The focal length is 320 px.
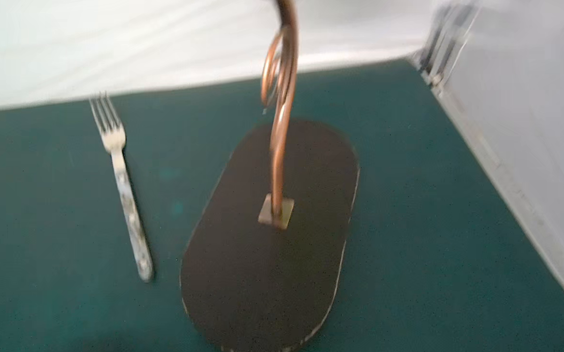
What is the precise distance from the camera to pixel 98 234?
0.896 feet

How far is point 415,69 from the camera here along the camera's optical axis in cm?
45.4

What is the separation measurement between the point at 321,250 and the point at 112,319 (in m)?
0.172

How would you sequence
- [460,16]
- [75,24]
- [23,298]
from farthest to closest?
[460,16] > [75,24] > [23,298]

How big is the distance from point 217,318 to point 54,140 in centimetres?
28.1

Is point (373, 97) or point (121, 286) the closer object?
point (121, 286)

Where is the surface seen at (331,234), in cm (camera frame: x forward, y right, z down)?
(26.9, 3.9, 4.5)

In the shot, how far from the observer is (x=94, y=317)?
0.752 feet

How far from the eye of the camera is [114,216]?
0.939 feet

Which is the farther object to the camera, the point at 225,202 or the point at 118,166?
the point at 118,166

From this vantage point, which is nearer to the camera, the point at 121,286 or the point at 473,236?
the point at 121,286

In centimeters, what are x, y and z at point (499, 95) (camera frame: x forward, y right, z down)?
(36.9, 21.8, -7.3)

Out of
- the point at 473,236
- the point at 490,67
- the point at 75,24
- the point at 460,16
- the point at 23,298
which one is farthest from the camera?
the point at 460,16

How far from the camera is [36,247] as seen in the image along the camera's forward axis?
0.261 metres

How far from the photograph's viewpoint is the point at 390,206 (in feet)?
1.013

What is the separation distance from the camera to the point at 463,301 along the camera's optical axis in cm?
26.2

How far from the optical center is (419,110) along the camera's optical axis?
1.321 feet

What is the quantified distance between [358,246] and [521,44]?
0.809 feet

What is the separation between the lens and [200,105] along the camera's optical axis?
1.271ft

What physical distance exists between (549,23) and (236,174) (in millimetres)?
303

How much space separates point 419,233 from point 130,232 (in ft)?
0.832

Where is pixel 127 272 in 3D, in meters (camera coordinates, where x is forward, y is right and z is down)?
(0.254, -0.131, 0.076)

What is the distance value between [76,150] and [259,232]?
23.1cm
